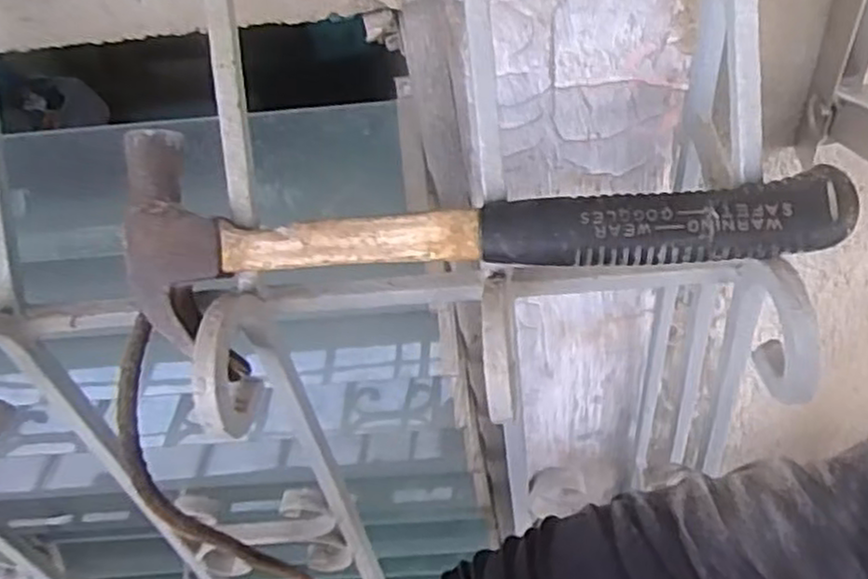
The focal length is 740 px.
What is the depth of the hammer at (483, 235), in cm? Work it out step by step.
Opposite edges: (127, 203), (847, 240)
Physical size across the line of sight ≈ 28.8 cm
Apparent size = √((847 - 127)² + (240 - 203)²) = 721 px
Distance from the camera = focal length · physical size / apparent size = 740 · 28.8 / 721 = 29.6 cm
